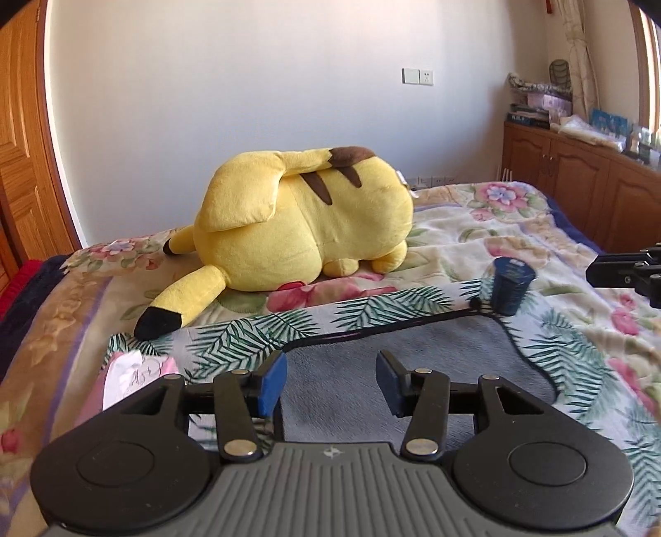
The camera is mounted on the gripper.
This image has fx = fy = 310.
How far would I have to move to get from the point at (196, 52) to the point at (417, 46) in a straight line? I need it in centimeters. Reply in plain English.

The segment joining the point at (196, 52) and the point at (417, 46) has a length of 104.5 centimeters.

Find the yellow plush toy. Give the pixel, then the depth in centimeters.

(306, 222), 47.9 centimeters

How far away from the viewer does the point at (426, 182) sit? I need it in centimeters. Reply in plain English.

The camera sees the point at (426, 182) at a depth of 155.4 centimeters.

